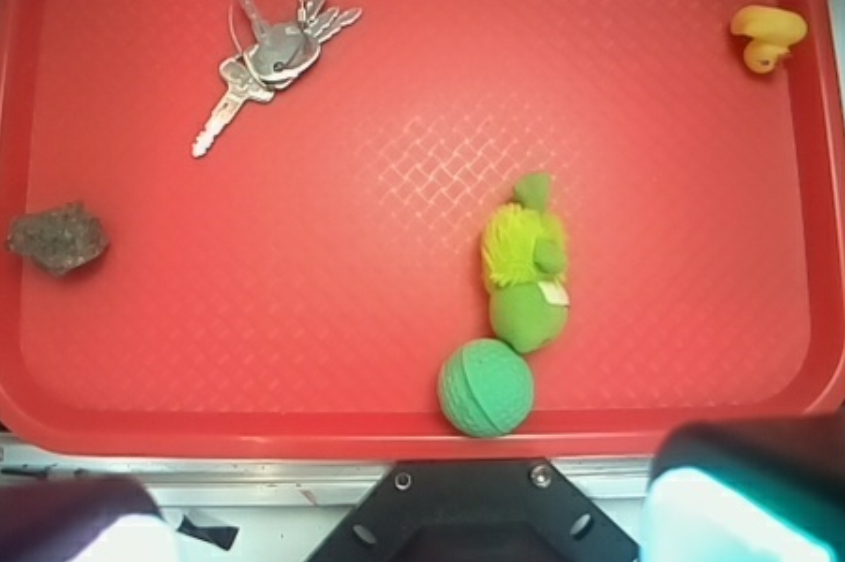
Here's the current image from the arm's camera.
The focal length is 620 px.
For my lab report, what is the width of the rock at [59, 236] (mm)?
Approximately 42 mm.

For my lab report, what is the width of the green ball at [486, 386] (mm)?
Approximately 38 mm.

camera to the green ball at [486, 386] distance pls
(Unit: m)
Its depth is about 0.245 m.

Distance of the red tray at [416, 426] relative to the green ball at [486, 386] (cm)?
My estimate is 3.9 cm.

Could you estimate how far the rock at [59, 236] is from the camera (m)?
The rock at [59, 236] sits about 0.265 m away.

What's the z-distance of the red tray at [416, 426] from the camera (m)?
Somewhere near 0.263 m.

